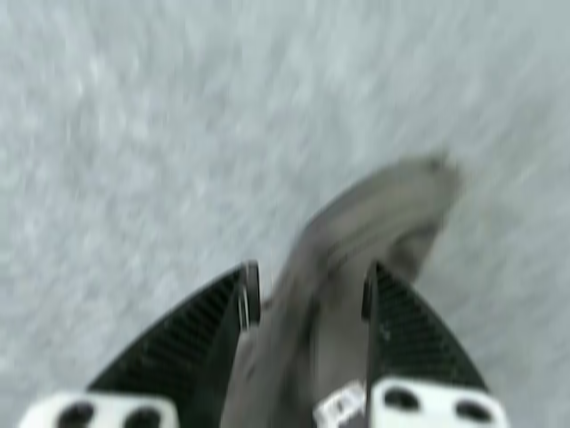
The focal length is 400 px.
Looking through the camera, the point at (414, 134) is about 21 cm away.
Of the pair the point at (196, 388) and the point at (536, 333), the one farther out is the point at (536, 333).
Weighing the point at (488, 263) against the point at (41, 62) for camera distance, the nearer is the point at (41, 62).
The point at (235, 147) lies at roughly 20 cm from the camera.
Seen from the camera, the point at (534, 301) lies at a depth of 23 cm.
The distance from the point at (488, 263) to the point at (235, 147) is 15 cm.
